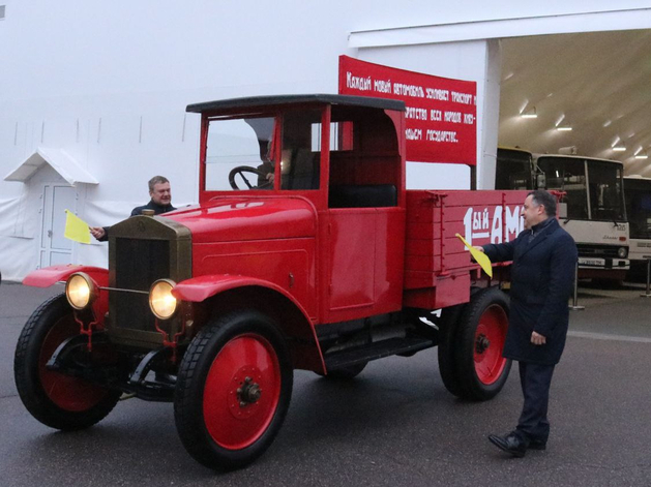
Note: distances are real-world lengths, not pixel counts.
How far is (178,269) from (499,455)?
7.22ft

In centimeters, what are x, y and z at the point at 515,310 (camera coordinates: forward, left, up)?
(500, -118, -42)

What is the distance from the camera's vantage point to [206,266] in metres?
4.62

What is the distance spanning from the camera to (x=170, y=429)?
17.3 ft

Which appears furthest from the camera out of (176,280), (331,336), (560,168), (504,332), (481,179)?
(560,168)

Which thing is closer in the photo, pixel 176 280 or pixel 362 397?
pixel 176 280

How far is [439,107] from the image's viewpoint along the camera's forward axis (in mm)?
8617

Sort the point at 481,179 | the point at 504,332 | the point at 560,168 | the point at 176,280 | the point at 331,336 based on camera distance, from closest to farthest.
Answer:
1. the point at 176,280
2. the point at 331,336
3. the point at 504,332
4. the point at 481,179
5. the point at 560,168

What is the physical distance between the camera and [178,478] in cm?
434

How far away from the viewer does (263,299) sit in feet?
16.2

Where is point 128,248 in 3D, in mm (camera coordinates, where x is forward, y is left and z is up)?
(4789, 1165, -31)

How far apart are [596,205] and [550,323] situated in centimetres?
1172

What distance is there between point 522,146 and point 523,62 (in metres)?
6.61

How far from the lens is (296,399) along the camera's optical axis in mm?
6137

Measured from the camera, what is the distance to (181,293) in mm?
4203

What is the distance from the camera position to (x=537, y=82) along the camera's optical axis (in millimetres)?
13953

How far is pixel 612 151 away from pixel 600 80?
26.5 ft

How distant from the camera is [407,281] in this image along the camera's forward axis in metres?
5.82

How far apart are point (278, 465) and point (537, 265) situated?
1.94m

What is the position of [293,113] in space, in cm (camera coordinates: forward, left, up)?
(537, 21, 87)

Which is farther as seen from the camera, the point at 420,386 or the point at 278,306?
the point at 420,386

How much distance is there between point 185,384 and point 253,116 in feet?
7.06
